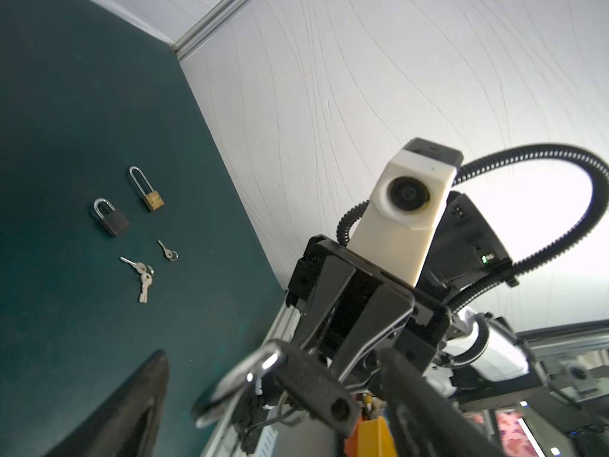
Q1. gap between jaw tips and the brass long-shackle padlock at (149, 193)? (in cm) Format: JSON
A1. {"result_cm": 39.5}

